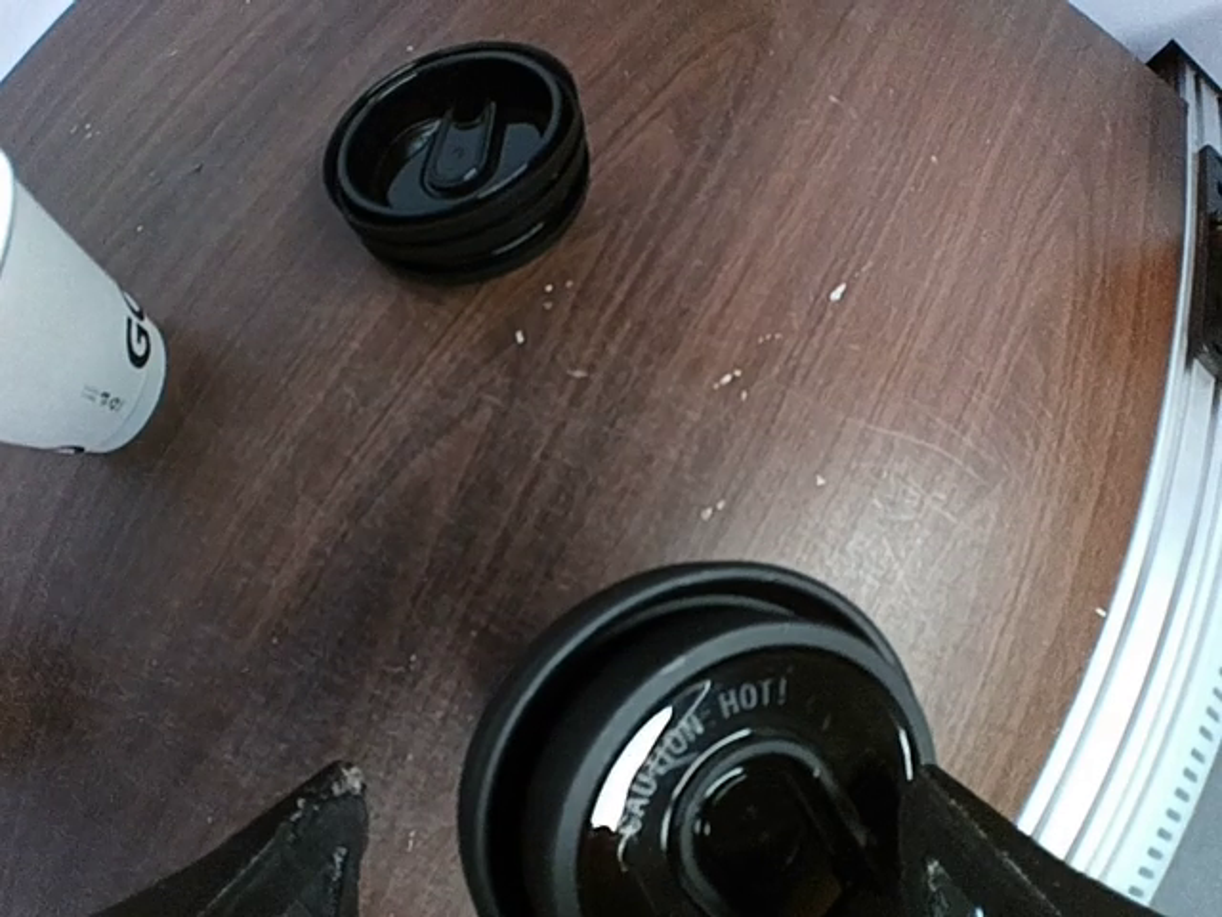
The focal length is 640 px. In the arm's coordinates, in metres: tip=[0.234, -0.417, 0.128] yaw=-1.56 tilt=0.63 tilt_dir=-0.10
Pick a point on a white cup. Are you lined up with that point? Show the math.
White cup: pixel (83, 354)
Where the gripper would land if it went straight down: (634, 811)
Offset right in the image ≈ -0.173 m
Offset up in the image ≈ 0.102 m
Image right, in the arm's axes = (cos(yaw), sin(yaw)) = (cos(-1.56), sin(-1.56)) = (0.011, -1.000)
Image up, in the arm's axes = (-sin(yaw), cos(yaw)) = (1.000, 0.011)
Move = offset right * image right + offset up * image up = -0.173 * (0.011, -1.000) + 0.102 * (1.000, 0.011) = (0.100, 0.174) m
Goal = tip + move = (0.234, -0.417) + (0.100, 0.174) = (0.334, -0.243) m
Distance to move = sqrt(0.100^2 + 0.174^2) = 0.201 m
Lined up (within 0.02 m)? 0.201 >= 0.02, so no
